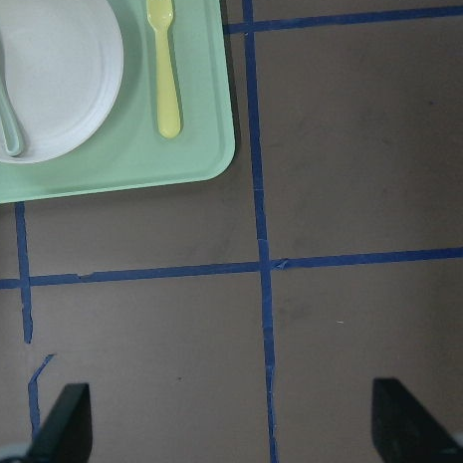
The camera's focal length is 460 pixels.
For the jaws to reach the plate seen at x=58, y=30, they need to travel 151 millimetres to the left, 220 millimetres up and 323 millimetres forward.
